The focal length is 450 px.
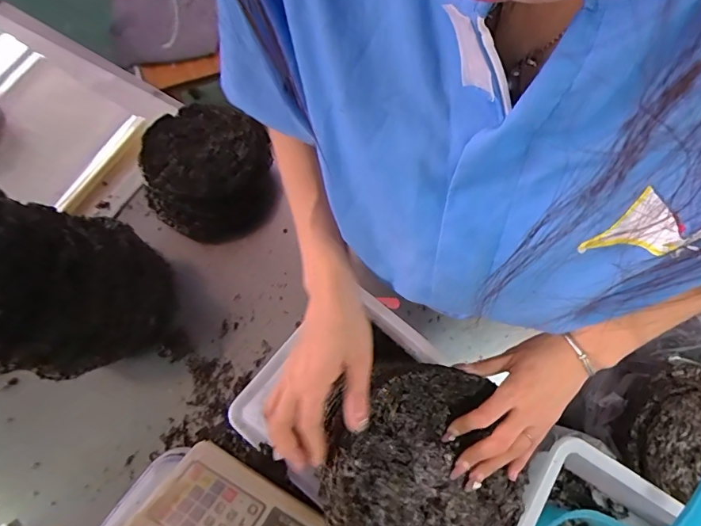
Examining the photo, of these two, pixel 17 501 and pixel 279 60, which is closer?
pixel 279 60

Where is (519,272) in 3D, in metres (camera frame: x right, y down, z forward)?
(0.116, 0.007, 0.296)

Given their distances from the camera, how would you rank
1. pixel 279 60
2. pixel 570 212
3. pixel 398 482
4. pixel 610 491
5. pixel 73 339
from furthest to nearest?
pixel 73 339
pixel 610 491
pixel 398 482
pixel 279 60
pixel 570 212

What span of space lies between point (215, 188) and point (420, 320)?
43.9cm

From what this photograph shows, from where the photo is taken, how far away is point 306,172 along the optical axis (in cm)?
45.1

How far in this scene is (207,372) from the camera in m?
0.840

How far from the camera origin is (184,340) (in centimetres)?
85.8

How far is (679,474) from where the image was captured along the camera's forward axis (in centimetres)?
54.2

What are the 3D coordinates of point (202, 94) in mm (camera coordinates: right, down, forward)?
(-525, -613, 1715)

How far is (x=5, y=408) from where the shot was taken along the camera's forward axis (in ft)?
2.786

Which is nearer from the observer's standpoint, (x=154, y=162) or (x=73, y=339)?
(x=73, y=339)

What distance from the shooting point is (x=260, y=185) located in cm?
88.6

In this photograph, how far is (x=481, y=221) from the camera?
0.930ft

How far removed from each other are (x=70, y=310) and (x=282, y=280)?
0.332m

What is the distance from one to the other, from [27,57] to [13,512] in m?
0.927

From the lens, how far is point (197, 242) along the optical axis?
0.931 m

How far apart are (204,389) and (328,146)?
621mm

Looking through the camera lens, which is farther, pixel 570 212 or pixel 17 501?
pixel 17 501

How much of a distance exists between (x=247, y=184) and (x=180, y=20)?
0.809 meters

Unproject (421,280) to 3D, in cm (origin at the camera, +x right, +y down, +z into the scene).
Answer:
(5.8, 1.3, 35.3)

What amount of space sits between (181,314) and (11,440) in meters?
0.327

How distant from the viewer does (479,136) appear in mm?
230

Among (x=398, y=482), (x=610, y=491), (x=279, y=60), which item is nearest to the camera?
(x=279, y=60)
